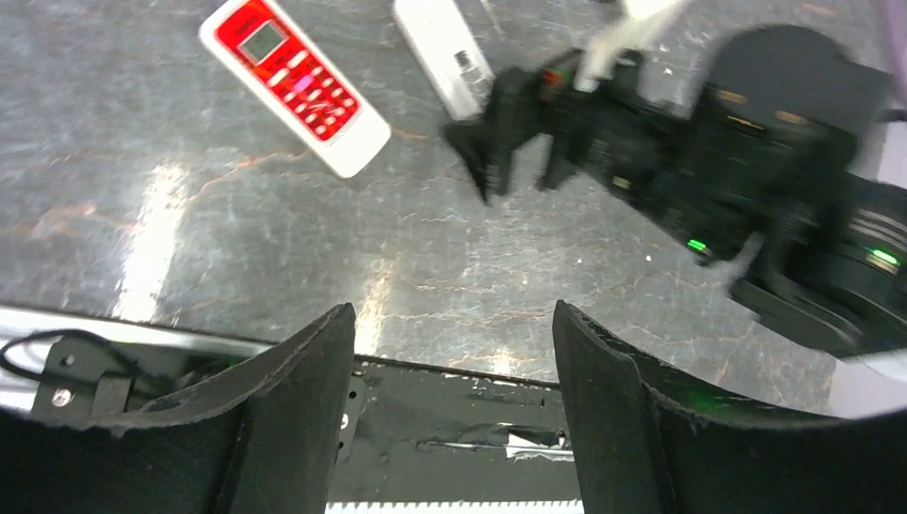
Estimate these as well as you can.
how far left or right do the fingers have to go to be in line with the white plastic remote at column 448, row 45
=> left: 0.2 in
On which side, left or right, of the fingers is the red-faced white remote at column 250, row 34?
=> left
Forward distance along the gripper's pointing direction, fingertips to the red-faced white remote at column 250, row 34?
=> roughly 8.8 in
How far ahead along the tool axis is the white plastic remote at column 448, row 45 from the TCP?
=> roughly 10.8 in
